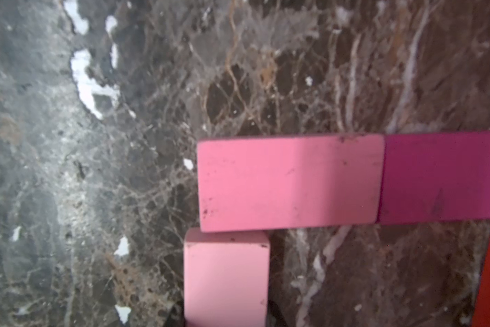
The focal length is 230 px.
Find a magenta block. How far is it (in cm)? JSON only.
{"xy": [467, 179], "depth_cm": 7.8}
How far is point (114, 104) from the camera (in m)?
0.082
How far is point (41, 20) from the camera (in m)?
0.076
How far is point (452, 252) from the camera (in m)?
0.101
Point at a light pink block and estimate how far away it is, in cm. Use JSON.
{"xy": [227, 279], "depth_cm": 8.0}
